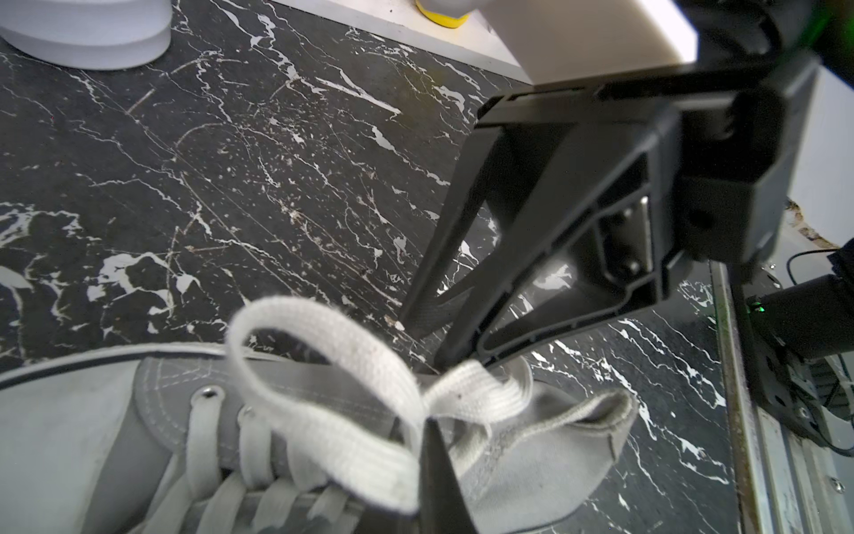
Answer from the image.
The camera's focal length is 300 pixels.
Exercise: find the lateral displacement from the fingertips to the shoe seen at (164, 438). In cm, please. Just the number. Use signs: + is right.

-8.0

